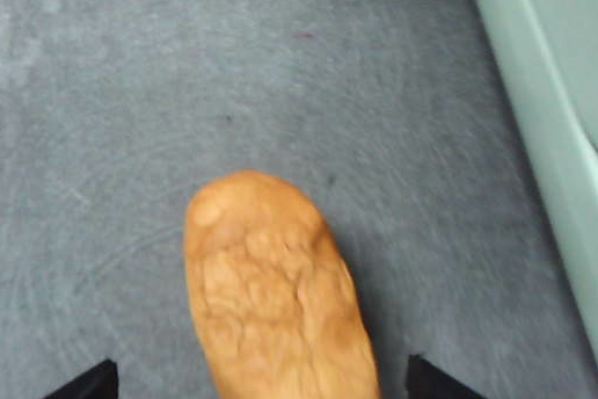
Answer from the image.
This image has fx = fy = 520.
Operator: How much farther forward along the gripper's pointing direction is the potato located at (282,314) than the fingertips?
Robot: 30 millimetres
